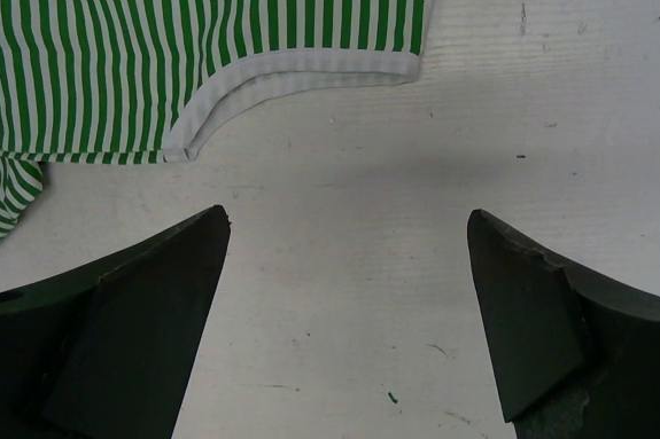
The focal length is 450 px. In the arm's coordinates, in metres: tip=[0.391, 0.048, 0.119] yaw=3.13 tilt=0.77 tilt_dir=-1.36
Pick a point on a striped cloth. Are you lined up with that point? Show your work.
Striped cloth: at (164, 9)
Where the gripper would land if lowered straight down: (394, 175)
Error right in the image ≈ -0.134 m
Error up in the image ≈ 0.093 m
Image right, in the arm's axes = (cos(yaw), sin(yaw)) = (cos(3.13), sin(3.13)) = (-1.000, 0.012)
Image up, in the arm's axes = (-sin(yaw), cos(yaw)) = (-0.012, -1.000)
Move = error right × image right + error up × image up = -0.134 × (-1.000, 0.012) + 0.093 × (-0.012, -1.000) = (0.133, -0.095) m
Goal = tip + move = (0.391, 0.048) + (0.133, -0.095) = (0.524, -0.047) m
Distance to move = √(0.133² + (-0.095)²) = 0.163 m
Lined up (within 0.02 m)? 0.163 ≥ 0.02, so no
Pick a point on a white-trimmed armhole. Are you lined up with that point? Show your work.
White-trimmed armhole: at (256, 78)
Where the gripper would land if lowered straight down: (394, 175)
Error right in the image ≈ -0.080 m
Error up in the image ≈ 0.054 m
Image right, in the arm's axes = (cos(yaw), sin(yaw)) = (cos(3.13), sin(3.13)) = (-1.000, 0.012)
Image up, in the arm's axes = (-sin(yaw), cos(yaw)) = (-0.012, -1.000)
Move = error right × image right + error up × image up = -0.080 × (-1.000, 0.012) + 0.054 × (-0.012, -1.000) = (0.079, -0.055) m
Goal = tip + move = (0.391, 0.048) + (0.079, -0.055) = (0.470, -0.007) m
Distance to move = √(0.079² + (-0.055)²) = 0.096 m
Lined up (within 0.02 m)? 0.096 ≥ 0.02, so no
